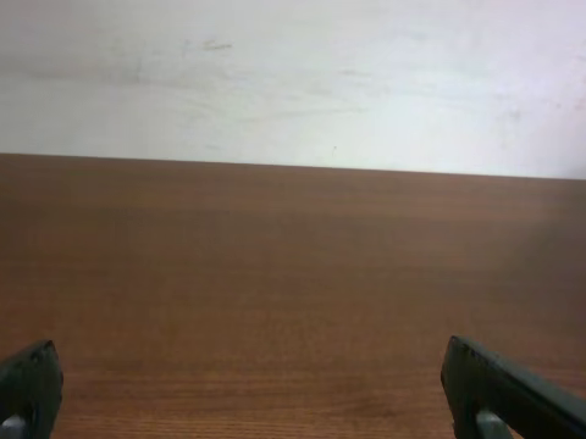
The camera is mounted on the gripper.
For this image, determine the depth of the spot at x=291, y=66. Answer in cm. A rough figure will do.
~56 centimeters

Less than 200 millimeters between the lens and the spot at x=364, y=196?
No

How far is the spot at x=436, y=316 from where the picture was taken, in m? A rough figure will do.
~0.37 meters

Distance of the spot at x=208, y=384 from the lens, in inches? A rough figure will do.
~11 inches

